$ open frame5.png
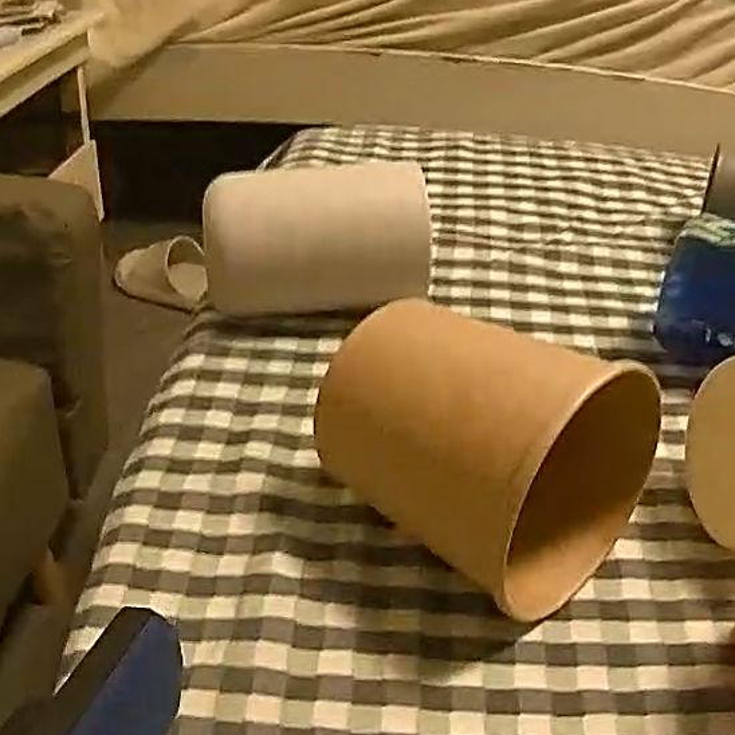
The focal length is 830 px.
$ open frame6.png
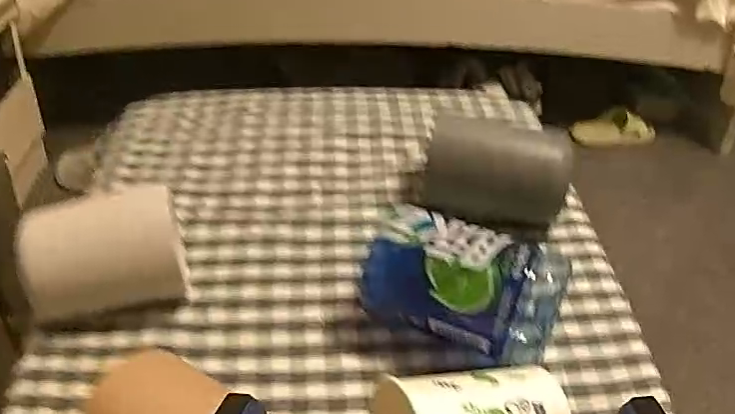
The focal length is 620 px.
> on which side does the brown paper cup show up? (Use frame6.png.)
left
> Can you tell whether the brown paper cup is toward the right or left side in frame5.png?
right
